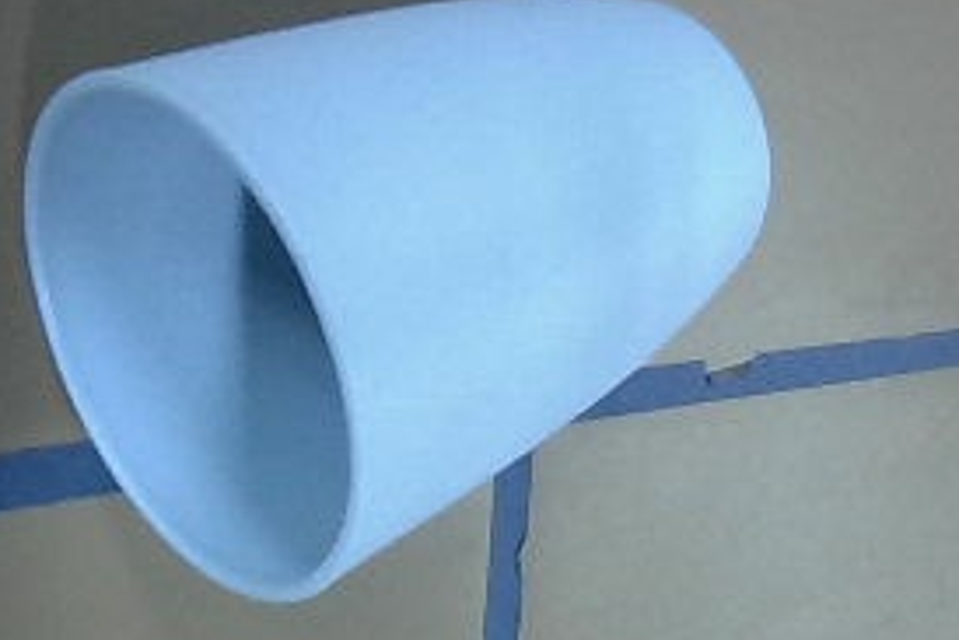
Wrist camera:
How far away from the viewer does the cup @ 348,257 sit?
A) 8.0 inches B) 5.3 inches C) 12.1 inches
A)
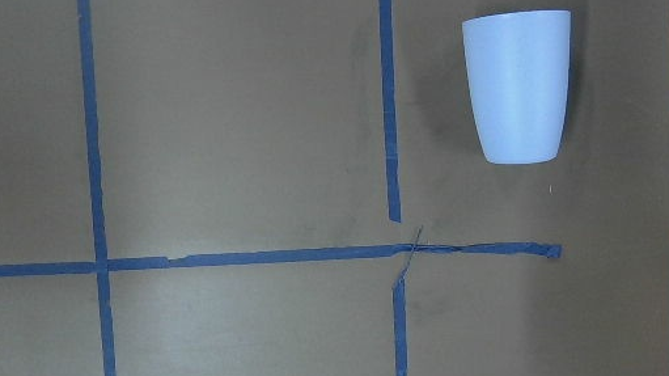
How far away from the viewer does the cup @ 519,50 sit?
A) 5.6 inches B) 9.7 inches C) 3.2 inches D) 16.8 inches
D)
